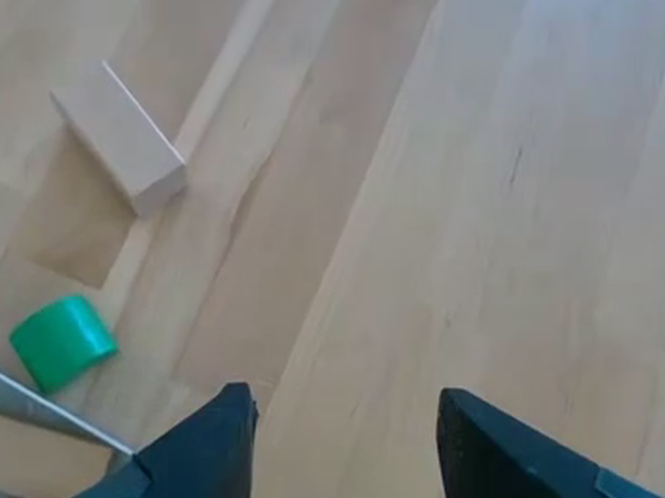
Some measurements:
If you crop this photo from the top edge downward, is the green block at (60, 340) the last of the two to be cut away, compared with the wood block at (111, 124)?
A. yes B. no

A

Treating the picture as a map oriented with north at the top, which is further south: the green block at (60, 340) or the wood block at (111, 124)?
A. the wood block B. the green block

B

